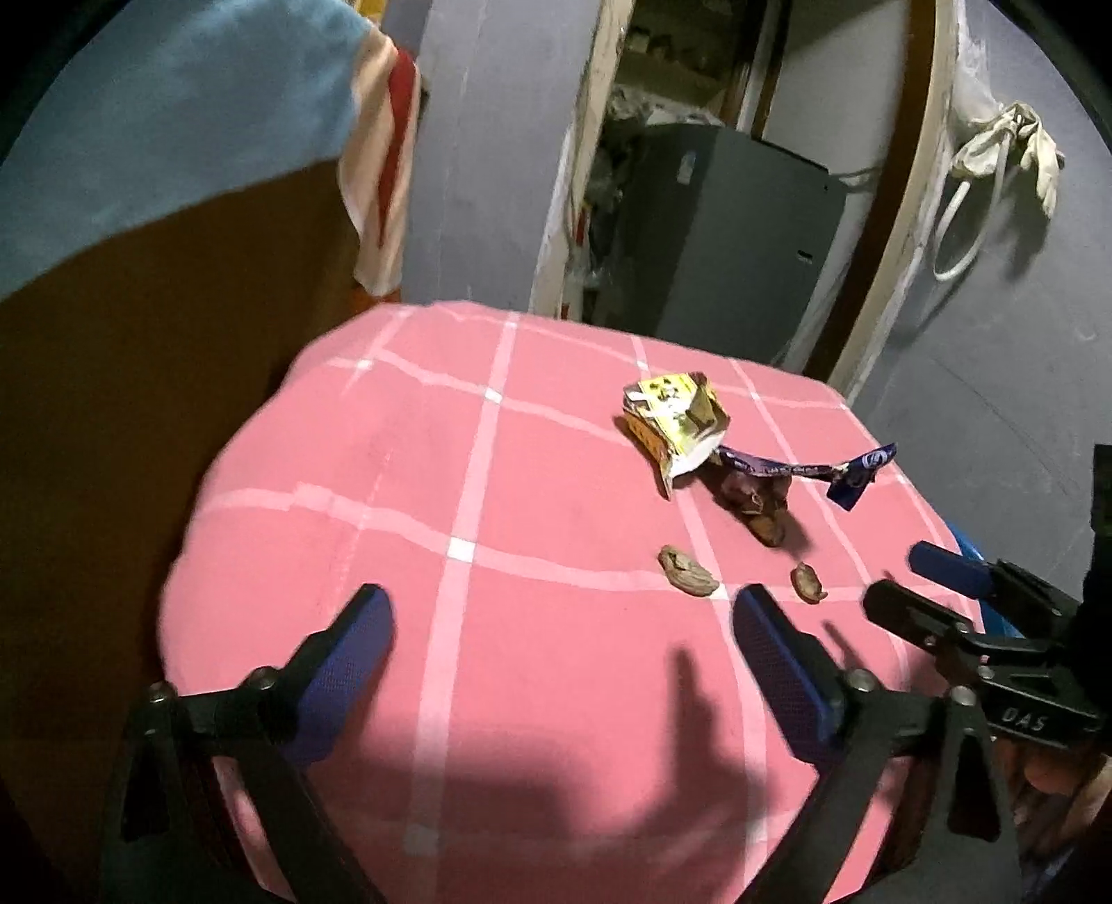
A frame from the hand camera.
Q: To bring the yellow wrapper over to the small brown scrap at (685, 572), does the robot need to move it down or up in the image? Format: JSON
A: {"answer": "down"}
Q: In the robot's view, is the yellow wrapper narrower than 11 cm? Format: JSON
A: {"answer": true}
